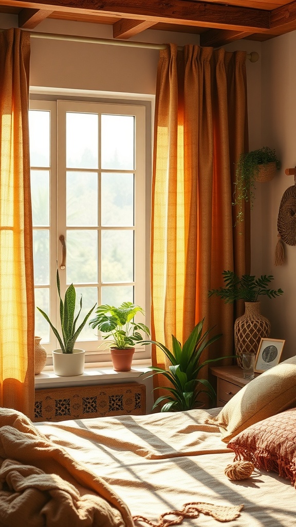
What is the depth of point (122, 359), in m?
4.000
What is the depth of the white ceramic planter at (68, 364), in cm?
384.0
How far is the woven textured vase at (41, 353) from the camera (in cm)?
382.4
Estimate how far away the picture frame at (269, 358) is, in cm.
368.9
